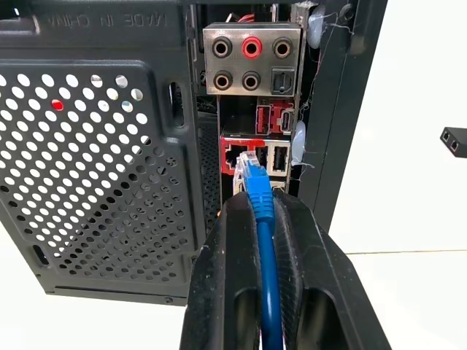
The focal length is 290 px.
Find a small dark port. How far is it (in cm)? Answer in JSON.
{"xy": [236, 149], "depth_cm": 13.6}
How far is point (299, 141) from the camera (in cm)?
13.1
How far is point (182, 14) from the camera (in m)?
0.103
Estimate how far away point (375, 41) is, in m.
0.100
